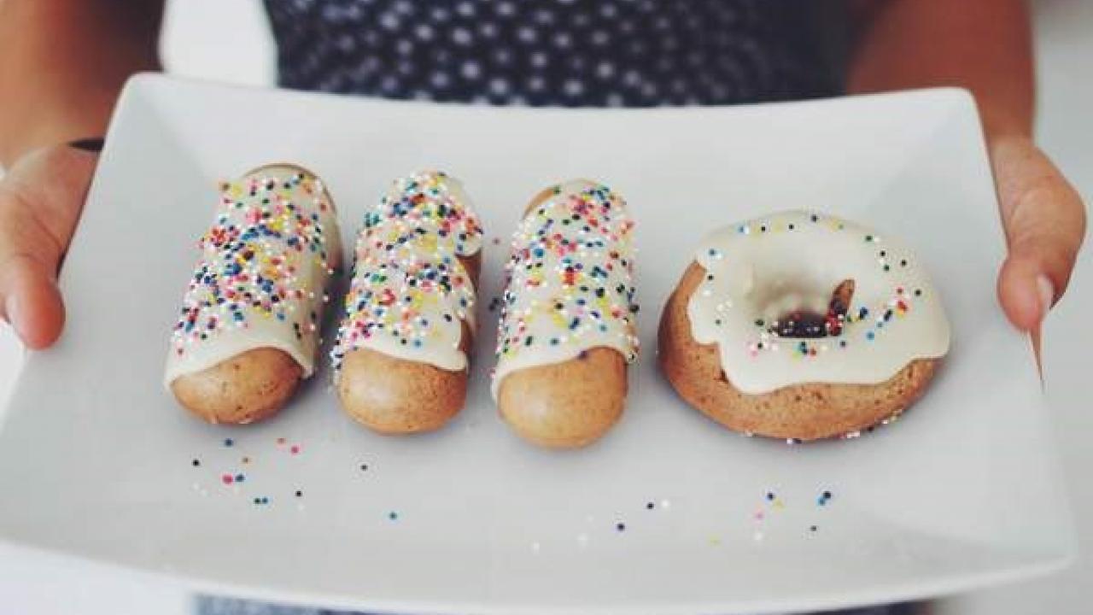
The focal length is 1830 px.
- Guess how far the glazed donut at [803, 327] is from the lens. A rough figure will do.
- Approx. 56 cm
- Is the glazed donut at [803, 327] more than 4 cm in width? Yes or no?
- Yes
